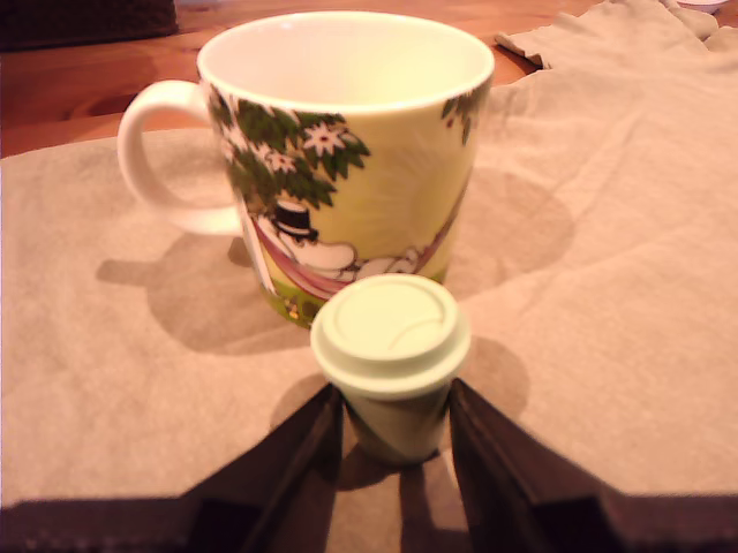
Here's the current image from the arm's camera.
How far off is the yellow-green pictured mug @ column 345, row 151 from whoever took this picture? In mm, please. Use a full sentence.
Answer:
Relative to the camera, the yellow-green pictured mug @ column 345, row 151 sits at a depth of 121 mm.
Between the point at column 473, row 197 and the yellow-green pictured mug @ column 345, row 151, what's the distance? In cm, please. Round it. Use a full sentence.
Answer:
As the crow flies, the point at column 473, row 197 to the yellow-green pictured mug @ column 345, row 151 is 13 cm.
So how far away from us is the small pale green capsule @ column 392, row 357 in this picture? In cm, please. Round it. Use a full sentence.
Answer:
From the lens, the small pale green capsule @ column 392, row 357 is about 10 cm away.
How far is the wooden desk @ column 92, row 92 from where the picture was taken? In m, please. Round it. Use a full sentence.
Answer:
From where the picture was taken, the wooden desk @ column 92, row 92 is about 0.32 m away.
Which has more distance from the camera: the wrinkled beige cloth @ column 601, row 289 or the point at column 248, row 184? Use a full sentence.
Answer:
Of the point at column 248, row 184 and the wrinkled beige cloth @ column 601, row 289, the camera is farther from the wrinkled beige cloth @ column 601, row 289.
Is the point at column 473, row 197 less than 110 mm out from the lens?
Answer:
no
